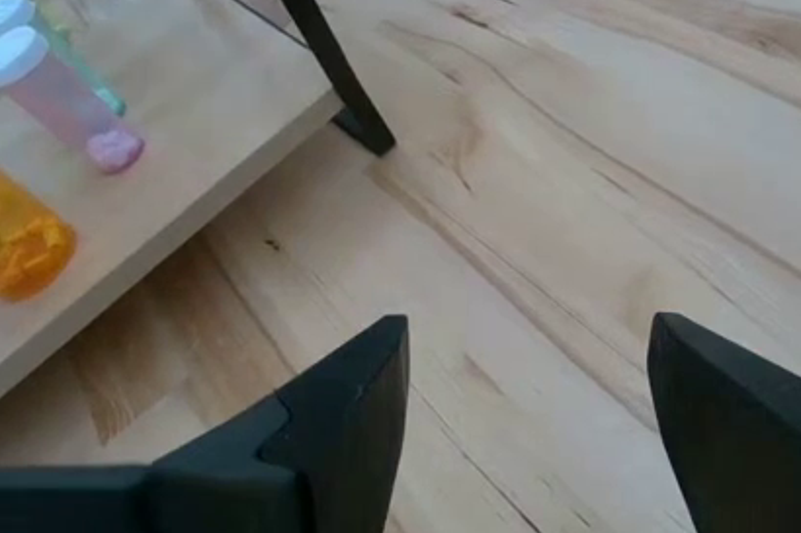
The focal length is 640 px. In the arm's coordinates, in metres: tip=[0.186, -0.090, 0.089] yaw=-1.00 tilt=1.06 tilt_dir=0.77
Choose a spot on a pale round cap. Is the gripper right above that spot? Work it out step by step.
Pale round cap: at (6, 12)
Going straight down, the gripper lands at: (617, 501)
Offset right in the picture ≈ -0.206 m
Offset up in the picture ≈ 0.177 m
Picture right, in the arm's axes = (cos(yaw), sin(yaw)) = (cos(-1.00), sin(-1.00)) = (0.540, -0.841)
Picture up, in the arm's axes = (-sin(yaw), cos(yaw)) = (0.841, 0.540)
Move = offset right * picture right + offset up * picture up = -0.206 * (0.540, -0.841) + 0.177 * (0.841, 0.540) = (0.038, 0.269) m
Target = tip + move = (0.186, -0.090) + (0.038, 0.269) = (0.224, 0.179) m
Distance to move = sqrt(0.038^2 + 0.269^2) = 0.272 m
Lined up (within 0.02 m)? 0.272 >= 0.02, so no
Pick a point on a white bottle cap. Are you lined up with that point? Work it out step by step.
White bottle cap: at (16, 53)
Going straight down, the gripper lands at: (617, 501)
Offset right in the picture ≈ -0.184 m
Offset up in the picture ≈ 0.144 m
Picture right, in the arm's axes = (cos(yaw), sin(yaw)) = (cos(-1.00), sin(-1.00)) = (0.540, -0.841)
Picture up, in the arm's axes = (-sin(yaw), cos(yaw)) = (0.841, 0.540)
Move = offset right * picture right + offset up * picture up = -0.184 * (0.540, -0.841) + 0.144 * (0.841, 0.540) = (0.022, 0.233) m
Target = tip + move = (0.186, -0.090) + (0.022, 0.233) = (0.208, 0.143) m
Distance to move = sqrt(0.022^2 + 0.233^2) = 0.234 m
Lined up (within 0.02 m)? 0.234 >= 0.02, so no
